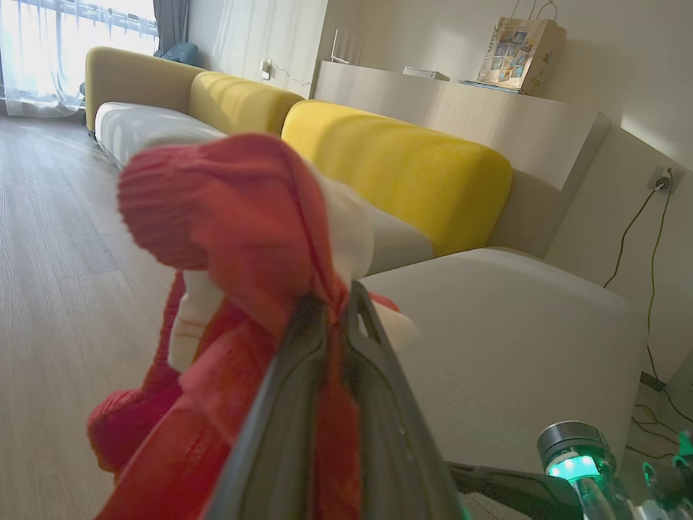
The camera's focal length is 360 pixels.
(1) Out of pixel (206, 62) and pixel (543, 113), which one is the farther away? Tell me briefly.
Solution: Pixel (206, 62) is deeper.
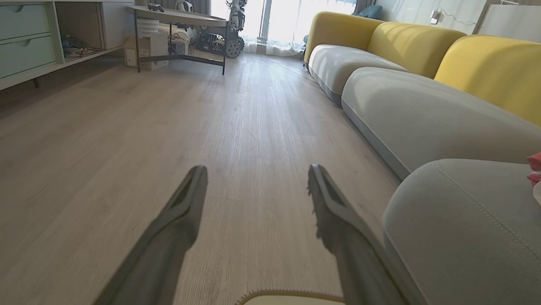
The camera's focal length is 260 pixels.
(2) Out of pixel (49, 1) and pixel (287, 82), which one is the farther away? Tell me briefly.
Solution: Pixel (287, 82) is deeper.
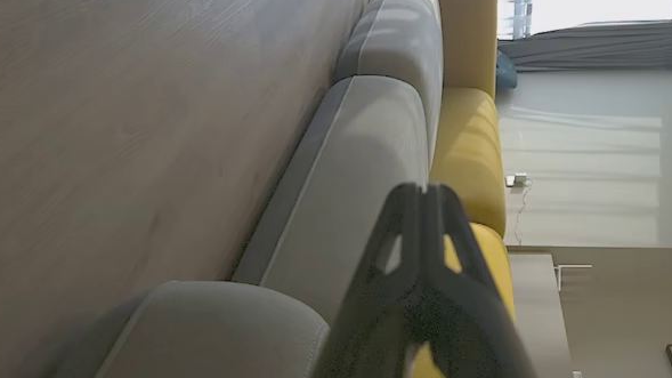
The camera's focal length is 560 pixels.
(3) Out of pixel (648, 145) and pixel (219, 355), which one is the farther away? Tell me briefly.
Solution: Pixel (648, 145) is deeper.
